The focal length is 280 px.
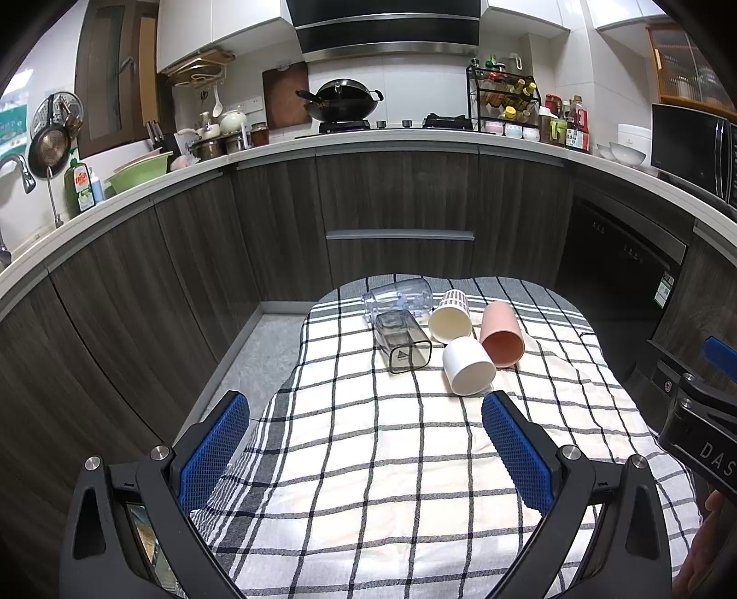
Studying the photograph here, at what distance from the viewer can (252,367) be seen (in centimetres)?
113.8

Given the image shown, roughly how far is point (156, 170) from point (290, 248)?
0.74 meters

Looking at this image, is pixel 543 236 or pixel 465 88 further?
pixel 465 88

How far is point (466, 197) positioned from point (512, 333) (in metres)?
0.73

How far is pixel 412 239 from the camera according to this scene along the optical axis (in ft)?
3.58

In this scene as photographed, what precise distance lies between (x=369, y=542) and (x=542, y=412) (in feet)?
0.96

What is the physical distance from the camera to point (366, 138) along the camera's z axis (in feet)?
2.81

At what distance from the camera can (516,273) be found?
3.615ft

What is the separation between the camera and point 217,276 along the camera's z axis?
39.63 inches

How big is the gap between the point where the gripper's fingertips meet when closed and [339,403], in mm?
280

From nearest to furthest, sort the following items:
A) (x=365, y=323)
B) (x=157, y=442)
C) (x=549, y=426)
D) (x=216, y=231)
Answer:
1. (x=549, y=426)
2. (x=365, y=323)
3. (x=157, y=442)
4. (x=216, y=231)

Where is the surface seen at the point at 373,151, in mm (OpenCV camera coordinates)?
(30, -583, 902)

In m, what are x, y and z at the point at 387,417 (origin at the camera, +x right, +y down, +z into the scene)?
(0.030, 0.141, 0.367)

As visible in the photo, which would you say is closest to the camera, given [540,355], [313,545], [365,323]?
[313,545]

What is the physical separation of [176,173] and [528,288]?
1.07 m

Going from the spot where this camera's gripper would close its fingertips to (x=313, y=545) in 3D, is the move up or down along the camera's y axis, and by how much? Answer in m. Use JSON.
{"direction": "down", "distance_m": 0.213}

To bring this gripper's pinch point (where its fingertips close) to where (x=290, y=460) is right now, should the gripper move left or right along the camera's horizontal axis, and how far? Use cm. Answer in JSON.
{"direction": "left", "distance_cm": 9.5}

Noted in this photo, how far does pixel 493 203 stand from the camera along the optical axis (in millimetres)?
949

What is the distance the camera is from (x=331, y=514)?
0.840 ft

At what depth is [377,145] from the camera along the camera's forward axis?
0.89 m

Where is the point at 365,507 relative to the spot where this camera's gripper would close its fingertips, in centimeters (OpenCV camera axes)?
(0.1, 18.2, 13.3)

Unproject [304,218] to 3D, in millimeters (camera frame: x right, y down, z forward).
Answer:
(-250, -388, 1093)

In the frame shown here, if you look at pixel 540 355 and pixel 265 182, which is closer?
pixel 540 355

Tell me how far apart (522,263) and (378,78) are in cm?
120.6

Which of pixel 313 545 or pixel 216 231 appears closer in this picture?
pixel 313 545

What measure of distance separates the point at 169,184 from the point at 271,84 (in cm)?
103.5

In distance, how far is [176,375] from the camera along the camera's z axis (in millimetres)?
777
